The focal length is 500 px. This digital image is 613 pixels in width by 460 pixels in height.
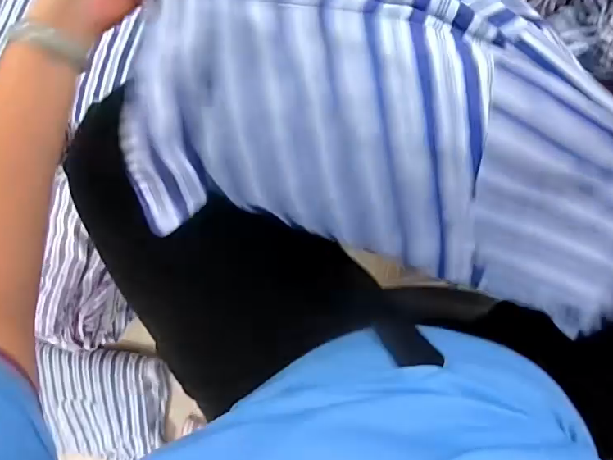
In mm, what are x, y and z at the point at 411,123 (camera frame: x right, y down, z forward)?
(60, -64, 290)

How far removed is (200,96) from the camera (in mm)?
306

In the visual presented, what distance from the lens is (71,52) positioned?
29.9 centimetres

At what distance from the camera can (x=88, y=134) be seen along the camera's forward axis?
36.8 cm

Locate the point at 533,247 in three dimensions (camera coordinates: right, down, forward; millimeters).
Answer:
(154, 9, 319)

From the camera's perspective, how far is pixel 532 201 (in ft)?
1.011

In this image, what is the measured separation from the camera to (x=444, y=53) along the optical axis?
10.67 inches

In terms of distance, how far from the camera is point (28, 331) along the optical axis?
26.7 cm

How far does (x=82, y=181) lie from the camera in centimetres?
37.7

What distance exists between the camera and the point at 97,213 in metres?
0.386

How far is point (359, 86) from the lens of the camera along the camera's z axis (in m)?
0.286

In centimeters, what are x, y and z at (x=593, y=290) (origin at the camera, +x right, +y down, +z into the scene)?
(20.9, 3.9, 32.3)
